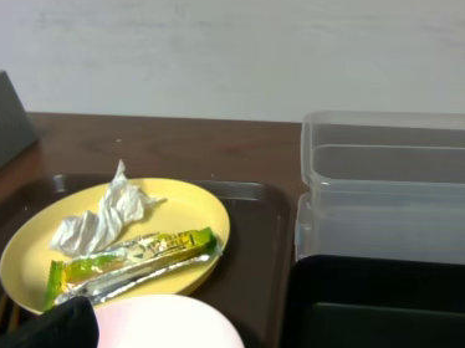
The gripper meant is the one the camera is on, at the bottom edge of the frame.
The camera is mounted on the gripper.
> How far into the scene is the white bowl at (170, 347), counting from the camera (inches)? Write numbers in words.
Ten inches.
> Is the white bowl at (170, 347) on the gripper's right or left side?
Left.
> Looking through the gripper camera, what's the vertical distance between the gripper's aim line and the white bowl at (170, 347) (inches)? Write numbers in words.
Down by five inches.
